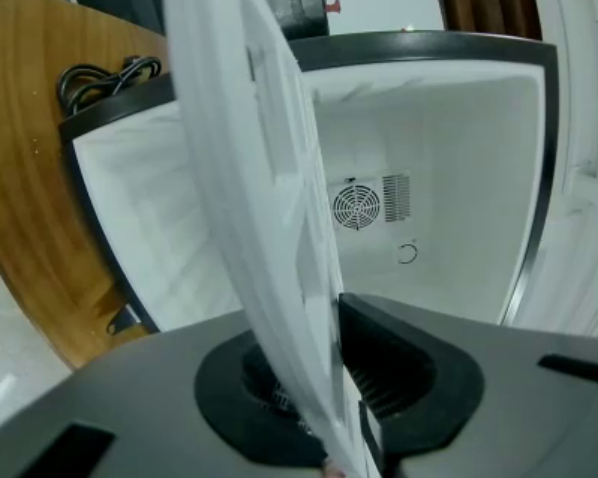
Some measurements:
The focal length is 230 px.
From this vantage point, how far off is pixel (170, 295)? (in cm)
26.8
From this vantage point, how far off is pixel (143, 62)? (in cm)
22.5
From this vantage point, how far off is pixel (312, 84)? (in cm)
12.1
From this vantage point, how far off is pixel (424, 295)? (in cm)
40.5
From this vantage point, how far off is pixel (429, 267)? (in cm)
41.1
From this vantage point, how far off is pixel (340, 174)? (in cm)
34.1
